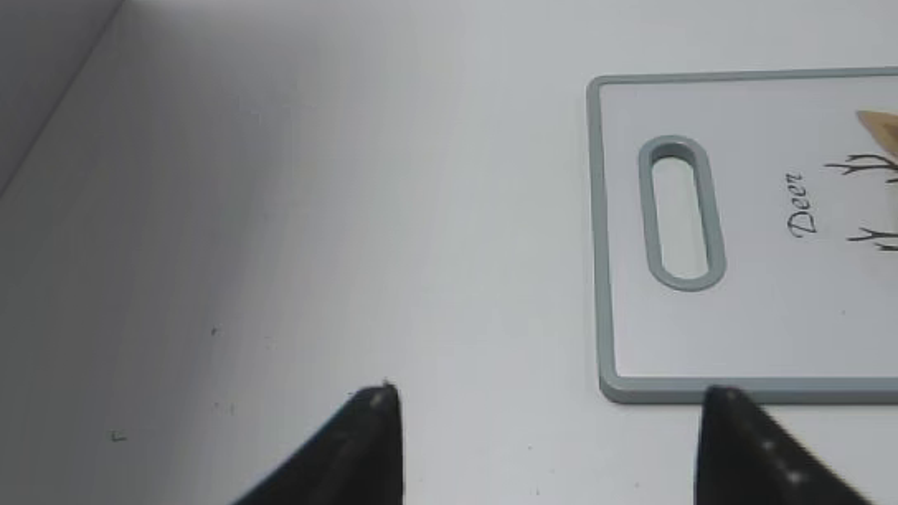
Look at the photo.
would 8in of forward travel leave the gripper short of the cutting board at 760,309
Yes.
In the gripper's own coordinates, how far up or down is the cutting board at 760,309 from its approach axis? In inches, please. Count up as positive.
-4.2
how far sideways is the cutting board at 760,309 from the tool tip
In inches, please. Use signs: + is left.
-4.3
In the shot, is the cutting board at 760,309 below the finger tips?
No.
